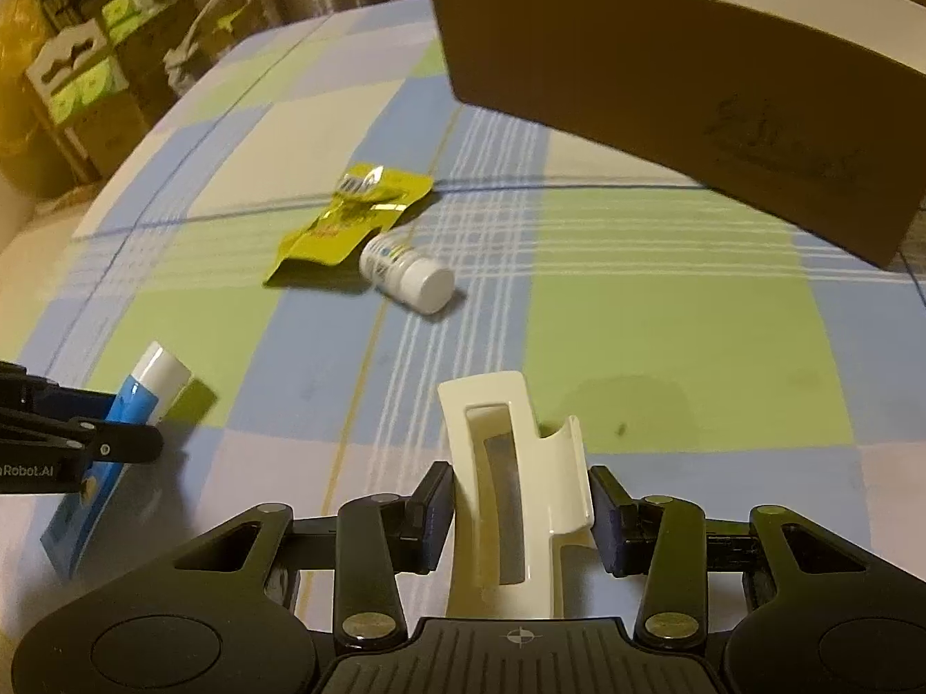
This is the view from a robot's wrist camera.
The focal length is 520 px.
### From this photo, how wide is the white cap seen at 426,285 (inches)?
1.0in.

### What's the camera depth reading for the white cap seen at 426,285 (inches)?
9.4in.

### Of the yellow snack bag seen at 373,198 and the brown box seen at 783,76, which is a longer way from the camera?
The yellow snack bag.

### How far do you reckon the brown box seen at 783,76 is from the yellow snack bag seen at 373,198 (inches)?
9.6in.

